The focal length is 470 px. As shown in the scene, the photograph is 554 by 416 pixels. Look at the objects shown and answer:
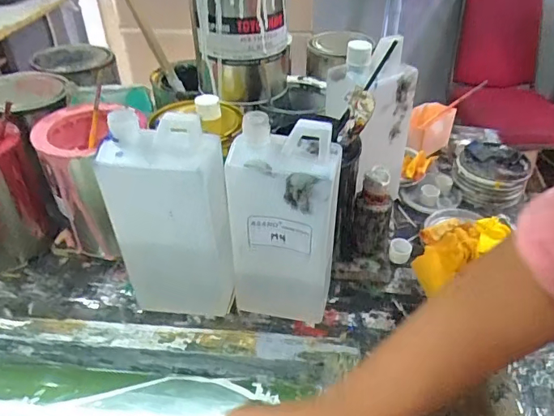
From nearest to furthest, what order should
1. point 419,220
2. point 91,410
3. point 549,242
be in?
point 549,242 → point 91,410 → point 419,220

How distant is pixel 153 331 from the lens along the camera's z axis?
0.451 metres

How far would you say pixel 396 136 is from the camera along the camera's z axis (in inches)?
22.08

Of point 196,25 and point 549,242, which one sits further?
point 196,25

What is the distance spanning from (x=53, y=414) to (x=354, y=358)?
0.862ft

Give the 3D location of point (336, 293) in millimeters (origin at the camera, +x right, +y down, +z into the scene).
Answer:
(70, 98, 536)

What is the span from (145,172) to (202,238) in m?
0.086

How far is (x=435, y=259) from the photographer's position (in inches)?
19.48

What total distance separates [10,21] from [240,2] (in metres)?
1.261

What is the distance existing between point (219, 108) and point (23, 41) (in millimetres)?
1617

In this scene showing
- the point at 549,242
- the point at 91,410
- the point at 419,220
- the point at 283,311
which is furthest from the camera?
the point at 419,220

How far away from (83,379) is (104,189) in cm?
17.6

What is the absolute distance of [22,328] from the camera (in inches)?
18.02

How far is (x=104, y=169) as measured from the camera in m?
0.406

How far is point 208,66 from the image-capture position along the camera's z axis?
54.1 centimetres

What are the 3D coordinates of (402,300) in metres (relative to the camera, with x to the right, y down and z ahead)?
(0.143, 0.105, 0.521)

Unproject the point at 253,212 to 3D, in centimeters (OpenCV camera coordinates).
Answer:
(-1.9, 0.4, 42.5)

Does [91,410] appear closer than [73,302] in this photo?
Yes

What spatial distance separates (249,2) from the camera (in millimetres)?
484

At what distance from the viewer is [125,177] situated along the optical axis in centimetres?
40.7

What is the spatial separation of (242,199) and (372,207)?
168mm

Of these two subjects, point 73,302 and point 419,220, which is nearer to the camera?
point 73,302

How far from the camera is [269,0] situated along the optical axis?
49.9 cm
